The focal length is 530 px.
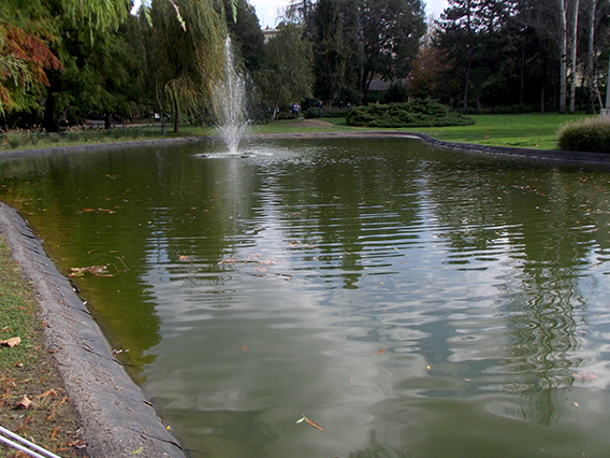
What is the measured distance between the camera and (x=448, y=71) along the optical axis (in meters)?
60.0

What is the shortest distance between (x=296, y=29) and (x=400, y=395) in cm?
4857

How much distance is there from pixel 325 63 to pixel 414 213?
48.7 m

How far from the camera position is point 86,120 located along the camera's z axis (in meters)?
56.7

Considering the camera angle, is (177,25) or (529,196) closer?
(529,196)

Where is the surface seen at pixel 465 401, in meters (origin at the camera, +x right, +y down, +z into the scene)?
(1.10, 1.18, 3.66)

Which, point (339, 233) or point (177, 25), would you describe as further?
point (177, 25)

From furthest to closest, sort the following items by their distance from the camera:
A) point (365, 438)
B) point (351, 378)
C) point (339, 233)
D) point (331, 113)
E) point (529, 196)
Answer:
point (331, 113)
point (529, 196)
point (339, 233)
point (351, 378)
point (365, 438)

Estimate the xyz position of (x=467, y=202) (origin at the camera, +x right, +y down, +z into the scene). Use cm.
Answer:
(338, -55, 1106)

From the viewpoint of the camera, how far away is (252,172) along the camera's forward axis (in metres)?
16.9

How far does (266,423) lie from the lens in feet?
11.2

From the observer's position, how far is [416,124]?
4505 centimetres

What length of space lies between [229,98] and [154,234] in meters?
29.6

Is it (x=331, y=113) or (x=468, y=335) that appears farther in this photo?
(x=331, y=113)

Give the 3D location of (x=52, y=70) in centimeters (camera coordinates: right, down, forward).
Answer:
(-1565, -980, 3222)

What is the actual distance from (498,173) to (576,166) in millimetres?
3343

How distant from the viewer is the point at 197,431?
11.0 ft

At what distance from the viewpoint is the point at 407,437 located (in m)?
3.28

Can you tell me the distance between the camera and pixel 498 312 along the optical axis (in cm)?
517

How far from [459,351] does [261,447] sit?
6.49 ft

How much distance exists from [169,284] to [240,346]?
6.55 feet

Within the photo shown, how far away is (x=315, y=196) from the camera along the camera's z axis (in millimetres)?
12159

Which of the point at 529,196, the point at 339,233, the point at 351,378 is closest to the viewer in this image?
the point at 351,378
